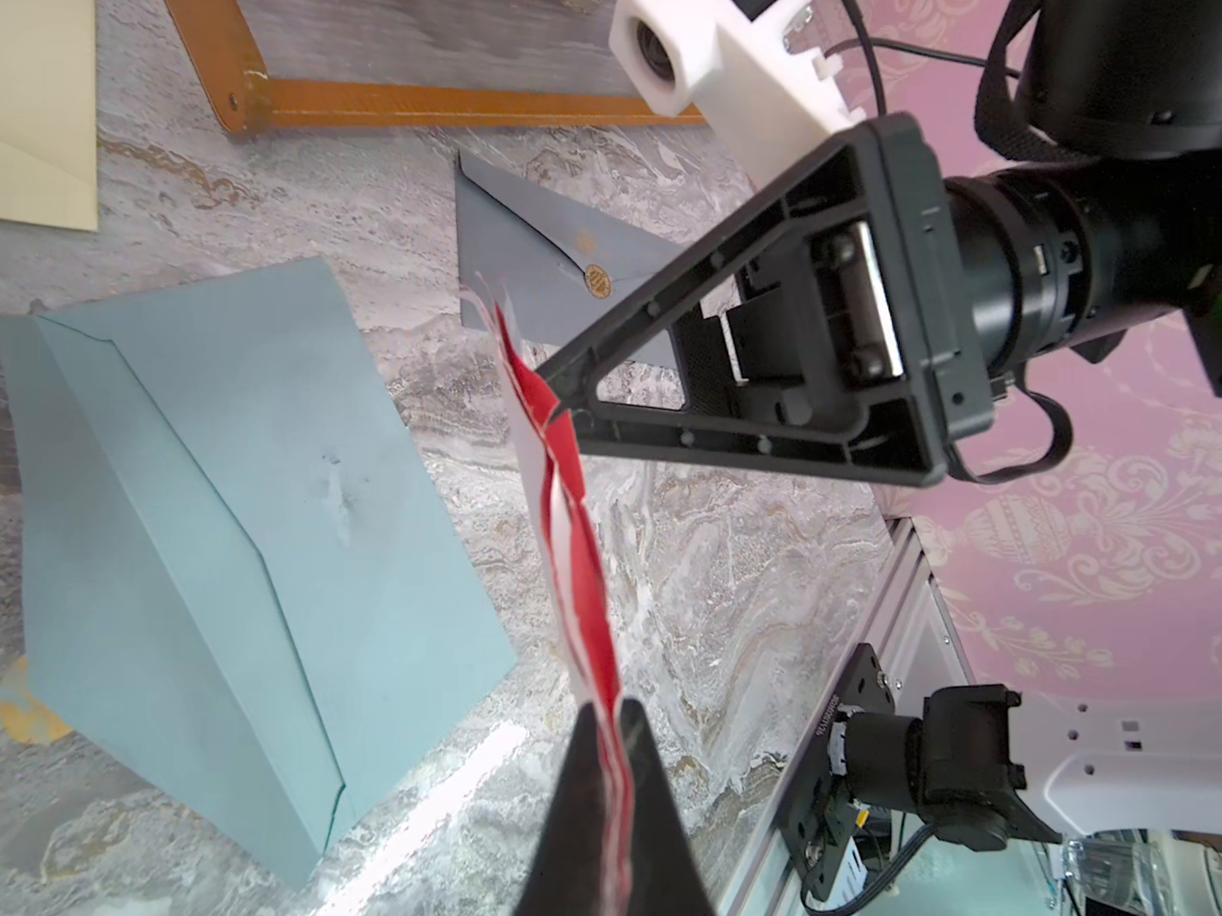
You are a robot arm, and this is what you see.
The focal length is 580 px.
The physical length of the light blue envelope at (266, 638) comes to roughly 22 cm.
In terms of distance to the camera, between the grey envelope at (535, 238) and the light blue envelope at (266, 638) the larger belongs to the grey envelope.
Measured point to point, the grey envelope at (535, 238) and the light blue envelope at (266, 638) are 27 cm apart.
